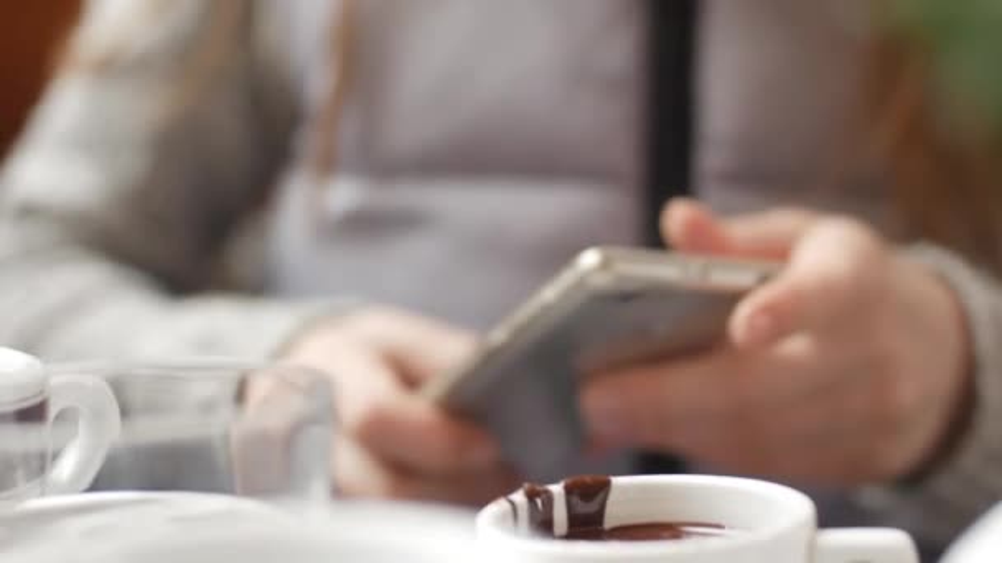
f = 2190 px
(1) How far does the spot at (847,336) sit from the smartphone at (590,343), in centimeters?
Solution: Approximately 12.8 centimeters
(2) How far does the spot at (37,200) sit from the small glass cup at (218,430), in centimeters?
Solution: Approximately 48.5 centimeters
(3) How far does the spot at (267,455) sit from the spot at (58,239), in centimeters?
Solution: Approximately 46.7 centimeters
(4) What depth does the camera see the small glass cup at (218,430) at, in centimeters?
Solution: Approximately 54.7 centimeters
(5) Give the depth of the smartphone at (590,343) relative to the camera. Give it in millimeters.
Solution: Approximately 697 millimeters
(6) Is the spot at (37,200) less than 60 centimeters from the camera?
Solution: No
